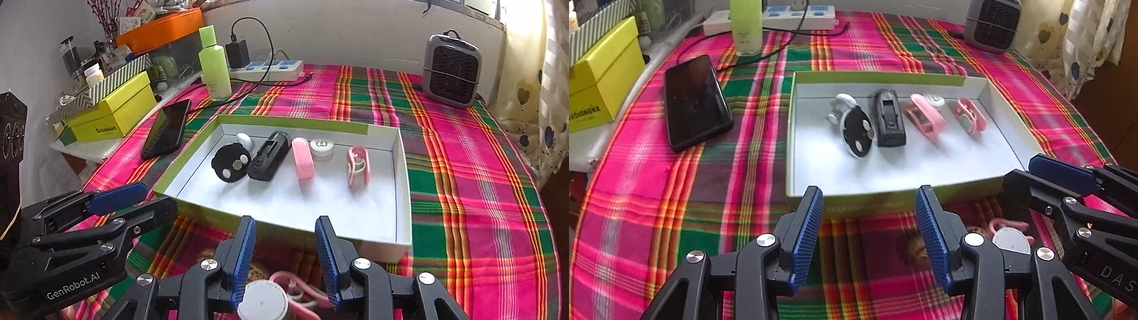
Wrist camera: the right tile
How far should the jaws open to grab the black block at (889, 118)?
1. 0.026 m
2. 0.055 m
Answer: 1. 0.026 m
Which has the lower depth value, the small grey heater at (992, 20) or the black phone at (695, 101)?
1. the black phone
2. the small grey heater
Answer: 1. the black phone
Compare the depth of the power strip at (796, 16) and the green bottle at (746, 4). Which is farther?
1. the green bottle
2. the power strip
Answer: 2. the power strip
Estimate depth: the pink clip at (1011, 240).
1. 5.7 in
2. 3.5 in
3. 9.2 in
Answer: 1. 5.7 in
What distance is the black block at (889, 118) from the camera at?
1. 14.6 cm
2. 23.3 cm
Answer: 2. 23.3 cm
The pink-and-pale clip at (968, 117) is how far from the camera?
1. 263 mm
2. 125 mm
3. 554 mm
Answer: 1. 263 mm
